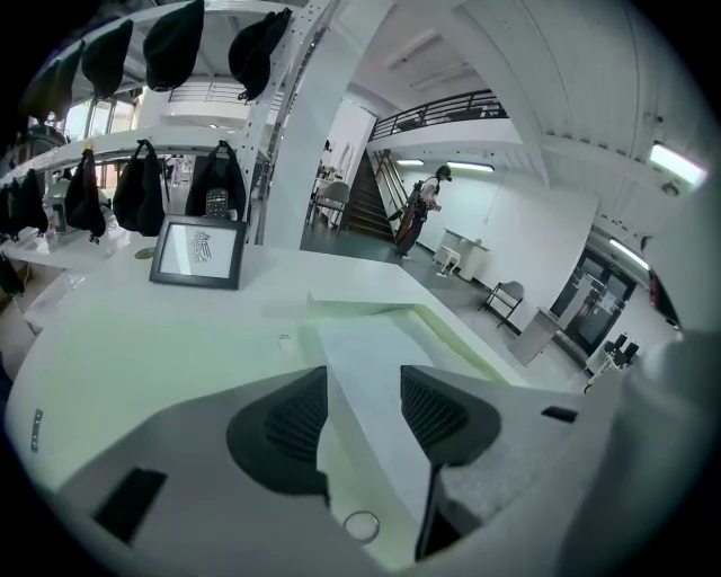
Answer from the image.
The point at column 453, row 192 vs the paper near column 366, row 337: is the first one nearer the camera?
no
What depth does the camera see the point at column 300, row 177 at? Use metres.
0.761 m
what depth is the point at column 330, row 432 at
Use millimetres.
125 mm
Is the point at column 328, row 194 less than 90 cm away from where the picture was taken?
no
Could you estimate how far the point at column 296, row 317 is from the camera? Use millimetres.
234 mm
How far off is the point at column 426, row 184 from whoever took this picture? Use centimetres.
220.3 cm
